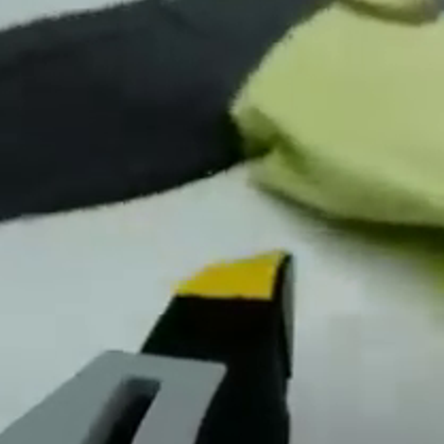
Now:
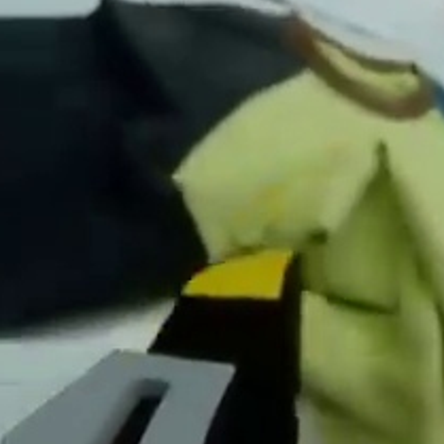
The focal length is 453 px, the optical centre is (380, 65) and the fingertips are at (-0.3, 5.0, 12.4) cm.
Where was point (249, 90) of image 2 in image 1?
[284, 27]
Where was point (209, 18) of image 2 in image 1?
out of view
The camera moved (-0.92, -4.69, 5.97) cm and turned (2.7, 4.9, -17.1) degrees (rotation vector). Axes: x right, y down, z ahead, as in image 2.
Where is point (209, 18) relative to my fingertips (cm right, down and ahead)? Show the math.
In image 1: out of view, so can't triangulate
Estimated depth ~ 24.5 cm
Right of the camera ~ -9.8 cm
Down from the camera ~ -2.7 cm
Offset = (right, down, depth) - fingertips = (-9.8, -2.7, 24.5) - (-0.3, 5.0, 12.4) = (-9.5, -7.7, 12.1) cm
Is that point where the fingertips would close? no
